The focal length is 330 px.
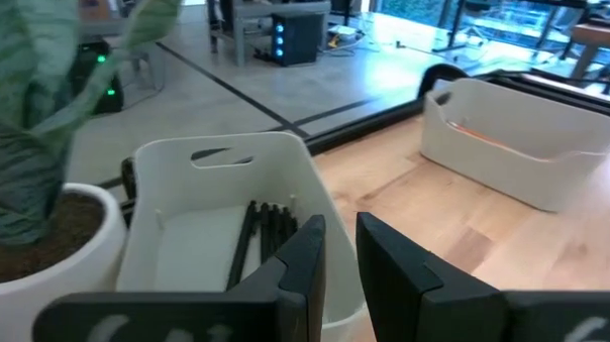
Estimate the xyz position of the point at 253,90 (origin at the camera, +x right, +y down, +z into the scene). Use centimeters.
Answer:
(-44.9, -70.9, 288.2)

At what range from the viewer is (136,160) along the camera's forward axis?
26.3 cm

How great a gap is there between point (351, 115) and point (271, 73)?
1.16 metres

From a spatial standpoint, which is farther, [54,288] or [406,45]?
[406,45]

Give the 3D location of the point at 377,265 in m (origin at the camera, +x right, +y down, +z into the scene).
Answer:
(0.018, 0.024, 0.082)

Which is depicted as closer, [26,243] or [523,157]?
[26,243]

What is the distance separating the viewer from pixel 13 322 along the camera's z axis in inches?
6.92

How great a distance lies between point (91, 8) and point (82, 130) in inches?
38.43

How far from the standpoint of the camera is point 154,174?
28.2 centimetres

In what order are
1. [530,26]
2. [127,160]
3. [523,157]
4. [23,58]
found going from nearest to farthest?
[23,58] → [127,160] → [523,157] → [530,26]

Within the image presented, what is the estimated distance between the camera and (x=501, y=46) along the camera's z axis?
4071 mm

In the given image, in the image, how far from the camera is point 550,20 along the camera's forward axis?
140.23 inches

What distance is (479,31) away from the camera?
4194 millimetres

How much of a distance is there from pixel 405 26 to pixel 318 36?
1931mm

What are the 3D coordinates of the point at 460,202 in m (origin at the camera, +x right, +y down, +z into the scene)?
(0.173, 0.035, 0.361)

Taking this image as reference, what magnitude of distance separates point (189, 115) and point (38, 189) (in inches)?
93.78

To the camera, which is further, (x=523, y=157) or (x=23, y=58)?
(x=523, y=157)

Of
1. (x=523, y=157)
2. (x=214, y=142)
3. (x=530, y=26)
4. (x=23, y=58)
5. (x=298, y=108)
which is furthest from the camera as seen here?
(x=530, y=26)

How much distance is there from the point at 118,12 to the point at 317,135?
2.77 metres

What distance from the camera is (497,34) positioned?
13.302 ft

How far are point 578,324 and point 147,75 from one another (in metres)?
3.48

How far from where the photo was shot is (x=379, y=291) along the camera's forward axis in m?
0.08

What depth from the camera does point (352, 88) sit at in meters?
3.06
